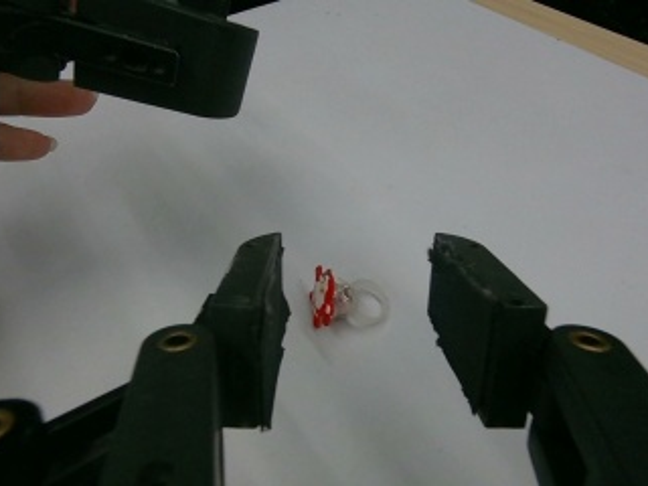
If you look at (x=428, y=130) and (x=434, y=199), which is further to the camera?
(x=428, y=130)

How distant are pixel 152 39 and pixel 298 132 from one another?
18.4 cm

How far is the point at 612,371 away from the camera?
6.1 centimetres

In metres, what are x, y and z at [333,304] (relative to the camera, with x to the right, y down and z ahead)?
(0.004, 0.025, 0.182)

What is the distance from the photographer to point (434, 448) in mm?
160

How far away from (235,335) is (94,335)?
0.15m

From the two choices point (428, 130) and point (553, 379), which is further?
point (428, 130)

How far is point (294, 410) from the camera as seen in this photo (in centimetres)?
16.9

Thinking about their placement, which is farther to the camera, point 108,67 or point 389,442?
point 389,442

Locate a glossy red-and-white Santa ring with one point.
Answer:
(343,298)

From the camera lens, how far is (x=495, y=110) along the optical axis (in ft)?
0.96

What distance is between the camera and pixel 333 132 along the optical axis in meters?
0.28

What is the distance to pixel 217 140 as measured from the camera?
27.6cm

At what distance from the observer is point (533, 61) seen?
1.100 ft

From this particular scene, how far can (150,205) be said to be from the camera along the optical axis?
0.24 meters

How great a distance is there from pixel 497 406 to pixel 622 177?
0.779 ft

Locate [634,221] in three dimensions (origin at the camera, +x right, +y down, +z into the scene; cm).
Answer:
(16.3, -1.1, 23.0)

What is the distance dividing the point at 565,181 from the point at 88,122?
30.0cm
